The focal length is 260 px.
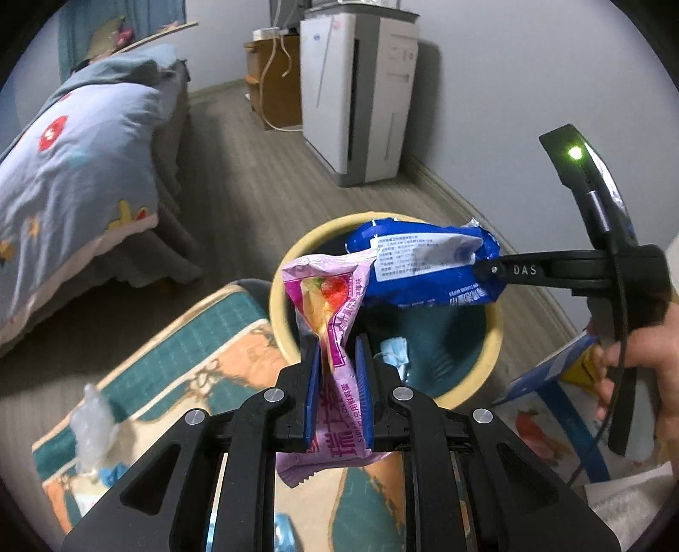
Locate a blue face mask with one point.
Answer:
[397, 355]

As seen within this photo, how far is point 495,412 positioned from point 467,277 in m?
0.38

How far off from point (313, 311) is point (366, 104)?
70.7 centimetres

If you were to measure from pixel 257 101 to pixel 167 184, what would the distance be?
0.84 metres

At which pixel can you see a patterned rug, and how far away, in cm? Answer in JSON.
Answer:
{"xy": [204, 340], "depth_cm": 25.8}

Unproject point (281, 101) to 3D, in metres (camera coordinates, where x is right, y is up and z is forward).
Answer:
(-0.283, 0.863, 1.025)

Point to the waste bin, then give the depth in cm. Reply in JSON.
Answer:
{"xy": [278, 293], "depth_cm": 26.4}

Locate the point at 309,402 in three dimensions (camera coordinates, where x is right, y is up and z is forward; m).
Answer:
(-0.010, -0.038, 0.075)

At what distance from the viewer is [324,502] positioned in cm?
17.2

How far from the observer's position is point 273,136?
1084 mm

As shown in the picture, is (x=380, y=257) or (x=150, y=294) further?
(x=150, y=294)

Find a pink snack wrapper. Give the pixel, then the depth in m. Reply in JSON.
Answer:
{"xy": [329, 297], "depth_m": 0.126}

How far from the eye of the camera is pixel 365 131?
0.69m

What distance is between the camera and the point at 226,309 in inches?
11.03

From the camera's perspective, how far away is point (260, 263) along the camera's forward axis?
627 millimetres

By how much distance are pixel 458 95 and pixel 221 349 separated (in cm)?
79.3

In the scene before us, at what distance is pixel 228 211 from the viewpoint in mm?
743

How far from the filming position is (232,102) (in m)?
1.55

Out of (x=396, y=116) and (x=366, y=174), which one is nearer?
(x=396, y=116)

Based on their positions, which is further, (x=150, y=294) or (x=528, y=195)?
(x=150, y=294)

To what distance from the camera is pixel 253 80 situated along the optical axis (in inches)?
39.55
